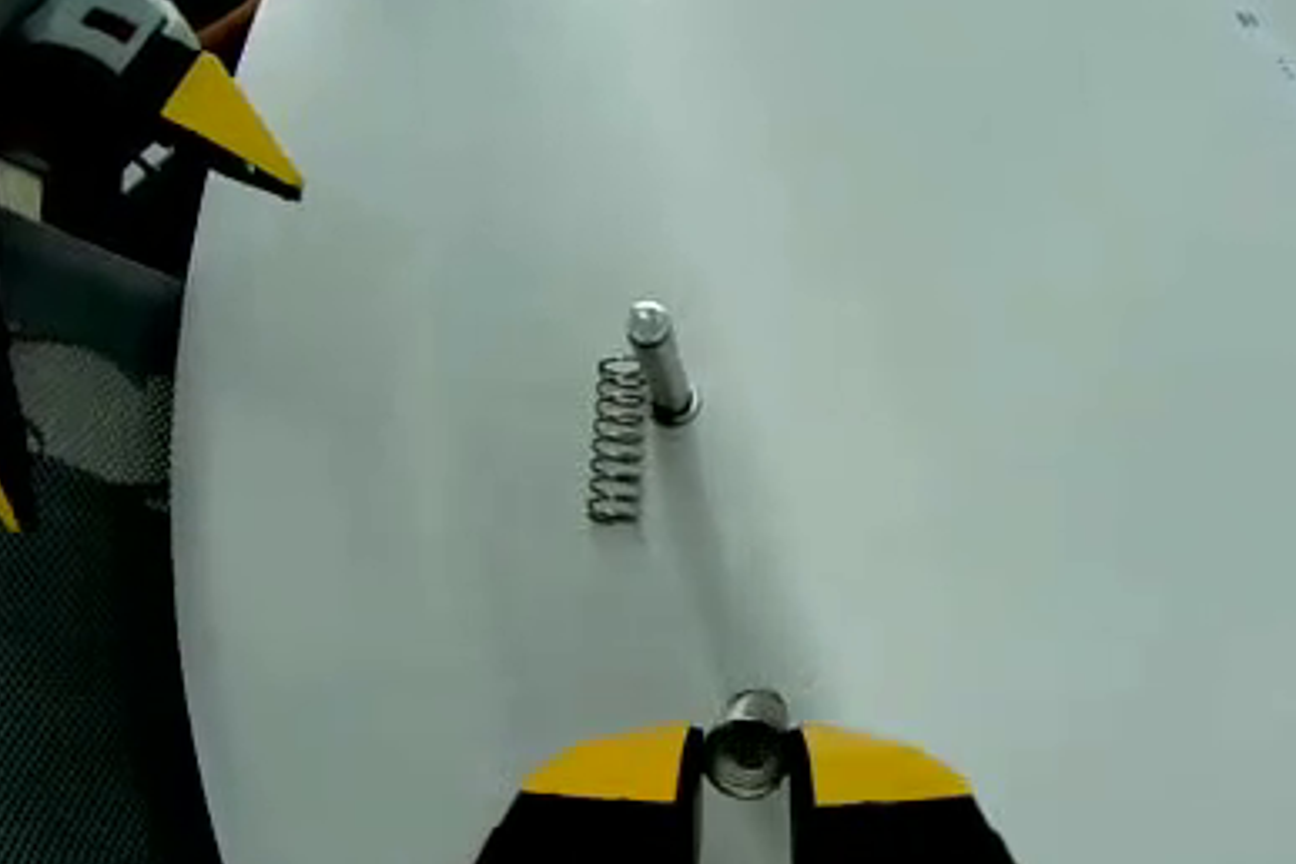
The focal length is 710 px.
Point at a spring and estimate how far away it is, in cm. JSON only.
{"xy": [621, 390], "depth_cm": 22.3}
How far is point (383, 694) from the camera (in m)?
0.189
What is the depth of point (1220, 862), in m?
0.162
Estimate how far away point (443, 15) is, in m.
0.298
